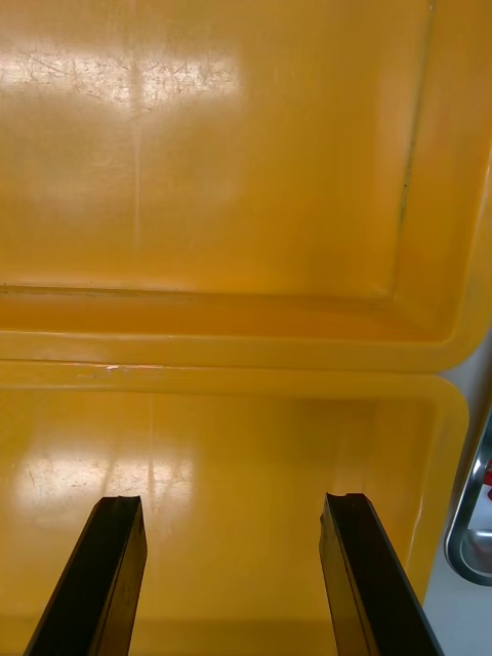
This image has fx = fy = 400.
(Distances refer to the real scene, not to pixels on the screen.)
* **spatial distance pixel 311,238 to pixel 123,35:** 14.4 centimetres
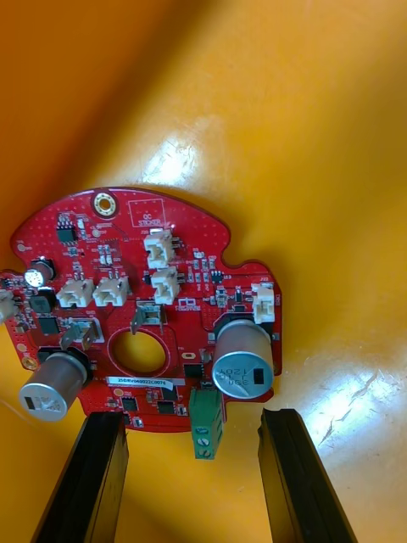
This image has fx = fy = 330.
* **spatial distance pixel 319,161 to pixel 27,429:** 14.6 centimetres
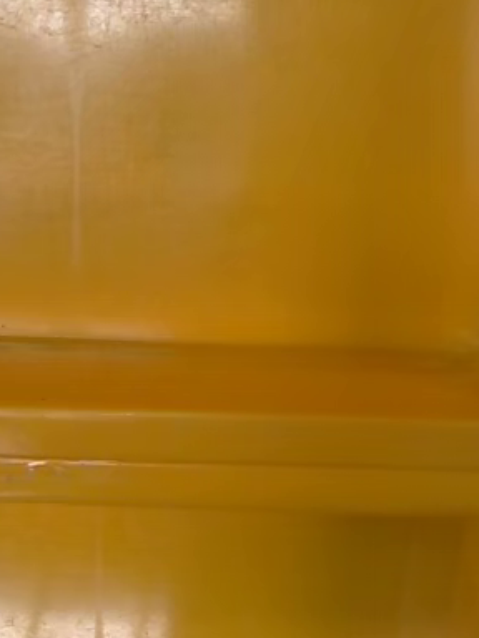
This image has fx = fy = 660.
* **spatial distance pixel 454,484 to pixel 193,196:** 12.9 centimetres
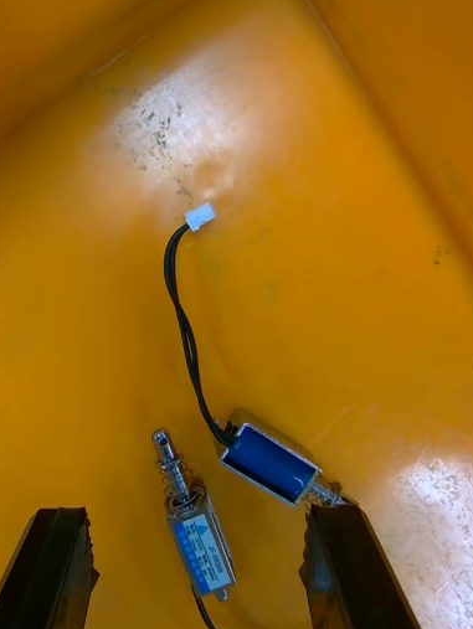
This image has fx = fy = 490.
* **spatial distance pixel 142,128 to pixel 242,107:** 3.1 centimetres
